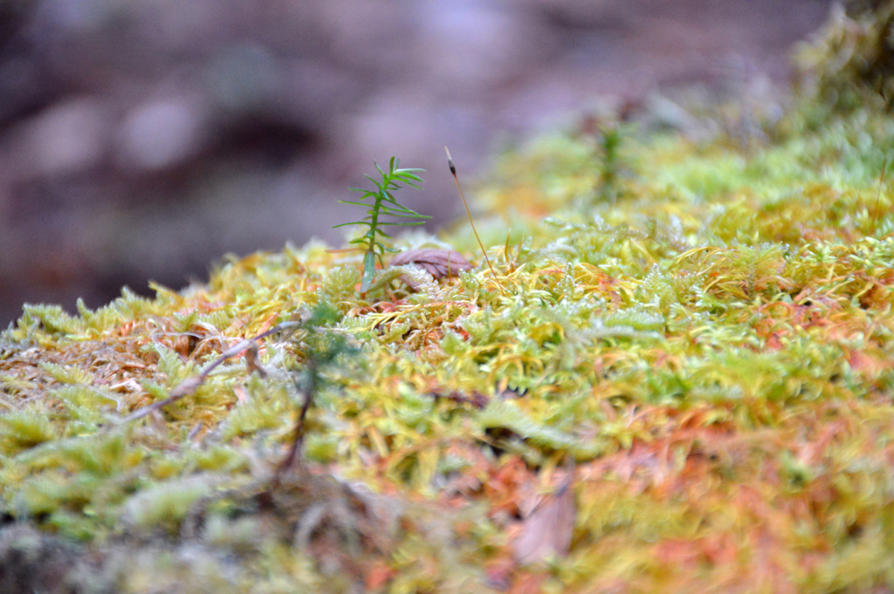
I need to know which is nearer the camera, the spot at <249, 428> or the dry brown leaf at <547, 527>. the dry brown leaf at <547, 527>
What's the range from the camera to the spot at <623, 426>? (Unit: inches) 5.1 in
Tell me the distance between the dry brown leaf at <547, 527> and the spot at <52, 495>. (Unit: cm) 9.5 cm
